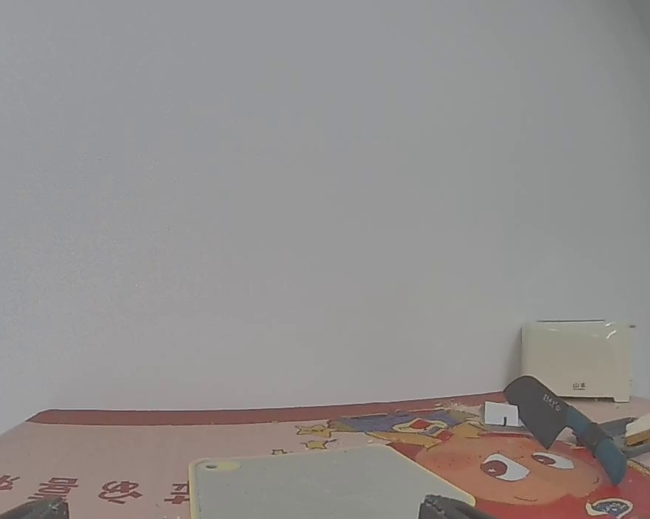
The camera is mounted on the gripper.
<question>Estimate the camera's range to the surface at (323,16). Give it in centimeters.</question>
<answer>87.1 cm</answer>
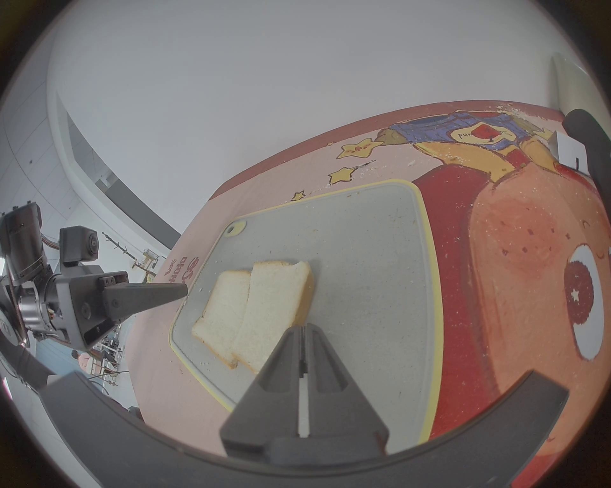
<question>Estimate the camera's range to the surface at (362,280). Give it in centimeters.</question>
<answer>9.5 cm</answer>
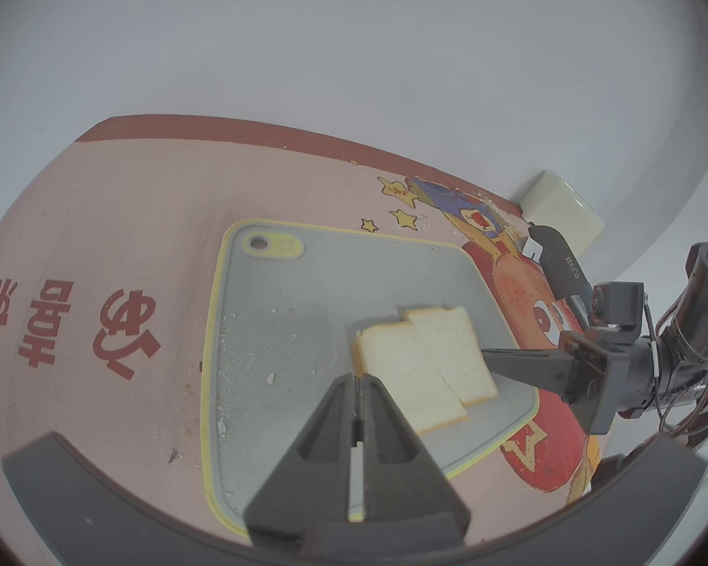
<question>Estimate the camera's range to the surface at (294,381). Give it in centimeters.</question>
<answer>11.2 cm</answer>
